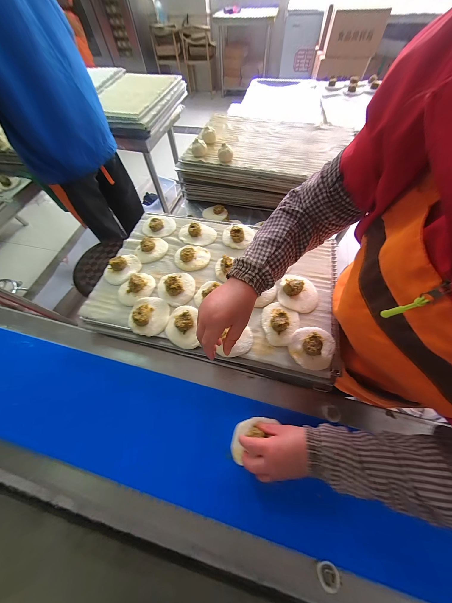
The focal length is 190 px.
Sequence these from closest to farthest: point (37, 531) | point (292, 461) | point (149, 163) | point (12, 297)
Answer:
point (292, 461)
point (37, 531)
point (12, 297)
point (149, 163)

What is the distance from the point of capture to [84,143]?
0.778 metres

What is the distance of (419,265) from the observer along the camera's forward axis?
173mm

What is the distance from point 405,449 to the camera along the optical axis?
10.26 inches

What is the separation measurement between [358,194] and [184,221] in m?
0.495

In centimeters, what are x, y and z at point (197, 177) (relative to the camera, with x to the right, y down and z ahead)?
(-11.0, -47.3, 72.9)

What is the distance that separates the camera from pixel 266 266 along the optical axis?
29.1 cm

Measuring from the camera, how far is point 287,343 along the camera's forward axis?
0.412 meters

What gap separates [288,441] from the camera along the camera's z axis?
12.53 inches

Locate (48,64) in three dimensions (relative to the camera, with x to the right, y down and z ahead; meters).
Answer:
(-0.571, -0.764, 0.616)

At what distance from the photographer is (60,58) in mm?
641

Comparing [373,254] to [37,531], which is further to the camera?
[37,531]

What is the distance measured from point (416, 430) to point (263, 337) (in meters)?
0.338

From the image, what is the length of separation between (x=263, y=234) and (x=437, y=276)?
0.698 ft

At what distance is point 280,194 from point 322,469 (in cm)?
76.5

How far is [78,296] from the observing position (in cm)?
141.7

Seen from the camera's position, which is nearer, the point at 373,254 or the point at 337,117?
the point at 373,254

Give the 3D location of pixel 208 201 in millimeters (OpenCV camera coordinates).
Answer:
(-72, -410, 781)

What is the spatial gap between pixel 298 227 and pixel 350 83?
4.948 ft

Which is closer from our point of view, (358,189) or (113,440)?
(358,189)

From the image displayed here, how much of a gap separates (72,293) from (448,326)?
5.938 ft

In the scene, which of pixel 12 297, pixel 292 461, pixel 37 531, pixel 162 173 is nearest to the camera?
pixel 292 461

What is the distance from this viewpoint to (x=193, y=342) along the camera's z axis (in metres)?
0.423
